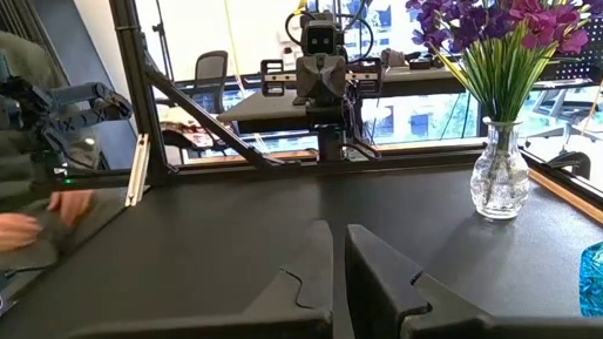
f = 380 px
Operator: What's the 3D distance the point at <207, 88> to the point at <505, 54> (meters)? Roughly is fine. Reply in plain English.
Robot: The point at <207, 88> and the point at <505, 54> sit about 3.16 meters from each other.
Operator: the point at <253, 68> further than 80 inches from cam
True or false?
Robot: True
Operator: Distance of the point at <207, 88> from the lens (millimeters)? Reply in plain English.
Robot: Measured from the camera, the point at <207, 88> is 3360 millimeters away.
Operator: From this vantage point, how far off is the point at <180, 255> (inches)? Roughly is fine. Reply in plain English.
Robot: From the lens, the point at <180, 255> is about 20 inches away.
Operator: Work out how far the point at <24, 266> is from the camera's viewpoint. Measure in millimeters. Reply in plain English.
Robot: Relative to the camera, the point at <24, 266> sits at a depth of 484 millimeters.
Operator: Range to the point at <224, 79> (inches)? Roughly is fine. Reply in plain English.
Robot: Looking through the camera, the point at <224, 79> is about 131 inches away.
